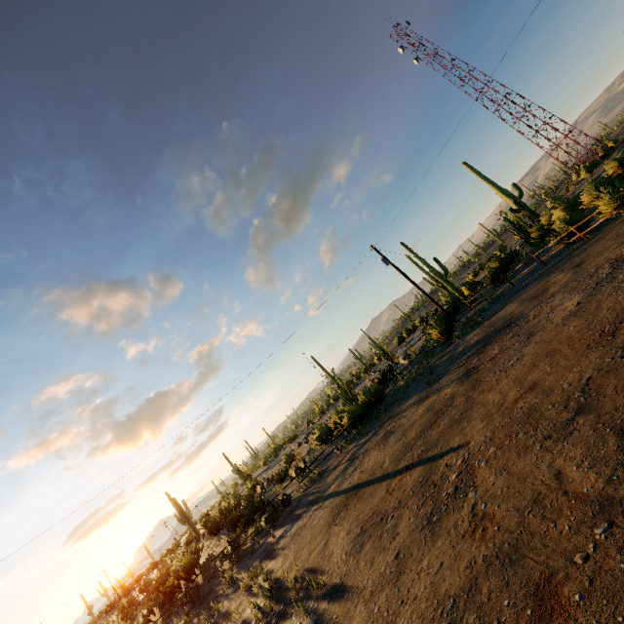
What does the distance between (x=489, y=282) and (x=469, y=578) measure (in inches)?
961

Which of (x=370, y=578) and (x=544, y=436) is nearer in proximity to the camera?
(x=544, y=436)

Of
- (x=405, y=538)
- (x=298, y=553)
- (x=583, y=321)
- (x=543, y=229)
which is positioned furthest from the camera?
(x=543, y=229)

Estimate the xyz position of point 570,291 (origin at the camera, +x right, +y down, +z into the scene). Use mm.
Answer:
(8277, -670, 9977)

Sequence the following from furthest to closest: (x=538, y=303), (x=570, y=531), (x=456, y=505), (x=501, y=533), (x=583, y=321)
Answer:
1. (x=538, y=303)
2. (x=583, y=321)
3. (x=456, y=505)
4. (x=501, y=533)
5. (x=570, y=531)

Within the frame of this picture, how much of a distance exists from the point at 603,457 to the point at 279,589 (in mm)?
8743

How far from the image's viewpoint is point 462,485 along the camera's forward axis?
5.78 metres

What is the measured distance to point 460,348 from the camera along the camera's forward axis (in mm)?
16109

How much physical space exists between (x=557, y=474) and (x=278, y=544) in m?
11.7

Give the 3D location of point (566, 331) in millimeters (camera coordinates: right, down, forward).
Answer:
(6084, 477, 7445)

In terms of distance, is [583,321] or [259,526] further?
[259,526]

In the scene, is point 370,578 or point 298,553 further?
point 298,553

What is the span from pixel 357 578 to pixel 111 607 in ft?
321

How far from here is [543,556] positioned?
3.40 meters

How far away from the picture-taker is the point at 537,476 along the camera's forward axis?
441 cm

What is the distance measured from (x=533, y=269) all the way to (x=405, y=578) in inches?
764

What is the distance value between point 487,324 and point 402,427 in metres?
7.62

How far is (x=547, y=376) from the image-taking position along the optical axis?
6504mm

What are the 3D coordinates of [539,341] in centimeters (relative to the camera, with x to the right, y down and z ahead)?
(609, 80, 835)

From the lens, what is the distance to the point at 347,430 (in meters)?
19.3

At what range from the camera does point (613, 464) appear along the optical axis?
11.7 ft

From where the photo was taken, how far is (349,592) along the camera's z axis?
5.82 metres

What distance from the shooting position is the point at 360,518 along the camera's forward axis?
27.1 feet
